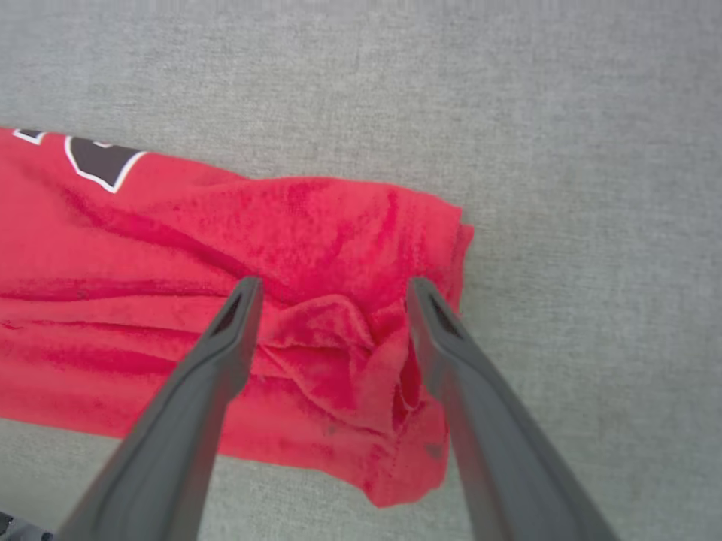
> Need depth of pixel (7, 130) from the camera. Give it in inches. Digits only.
6.6
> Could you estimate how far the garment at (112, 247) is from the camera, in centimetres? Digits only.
15.5
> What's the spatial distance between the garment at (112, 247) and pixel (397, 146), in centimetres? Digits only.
13.4
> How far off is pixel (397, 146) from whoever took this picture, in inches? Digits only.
6.3
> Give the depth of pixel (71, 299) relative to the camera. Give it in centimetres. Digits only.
16.0
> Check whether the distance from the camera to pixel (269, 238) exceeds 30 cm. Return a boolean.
false
